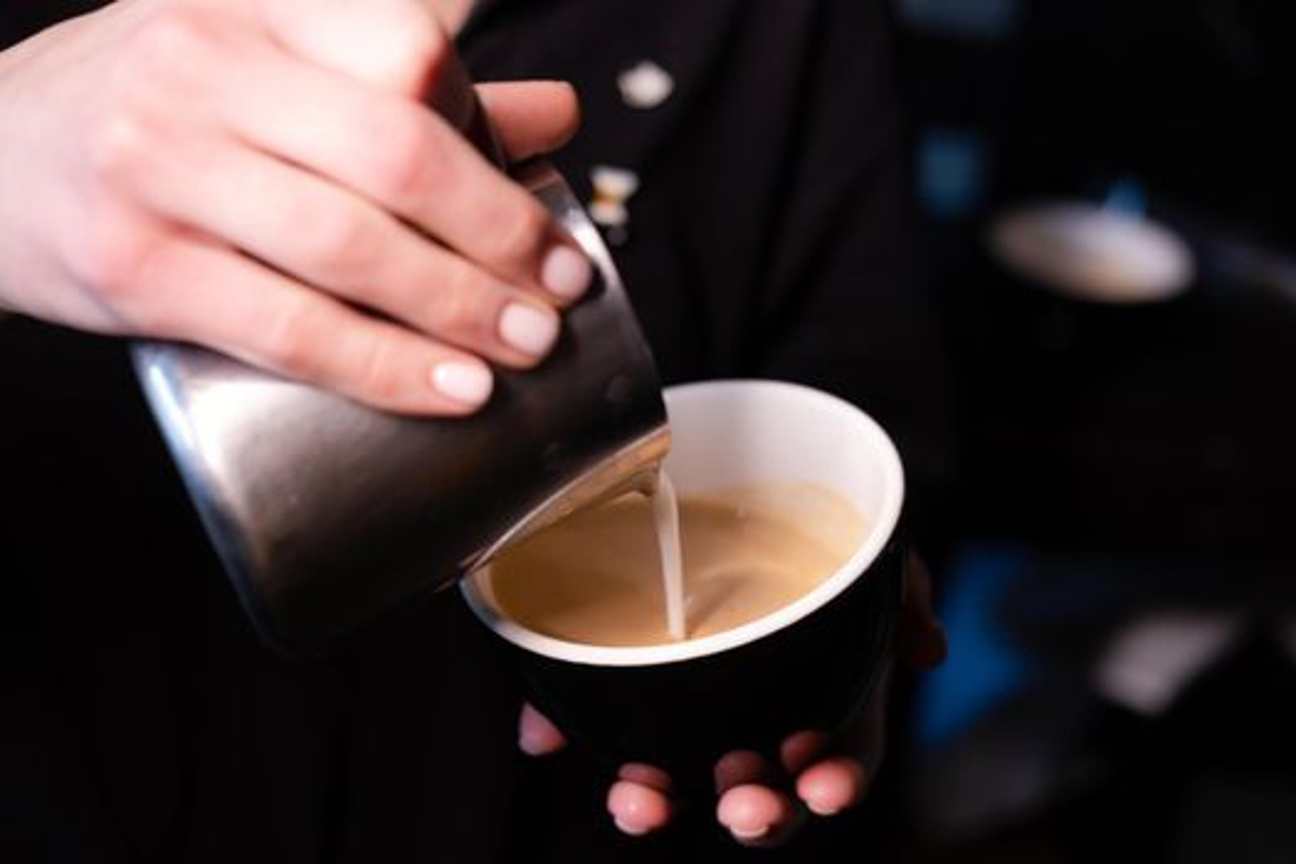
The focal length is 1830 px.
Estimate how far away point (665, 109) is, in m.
0.57
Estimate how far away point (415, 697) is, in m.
0.50
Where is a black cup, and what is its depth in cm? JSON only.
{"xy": [761, 652], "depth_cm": 38.1}
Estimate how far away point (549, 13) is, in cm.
55.9
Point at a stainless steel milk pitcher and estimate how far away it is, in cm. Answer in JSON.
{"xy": [406, 480], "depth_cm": 34.1}
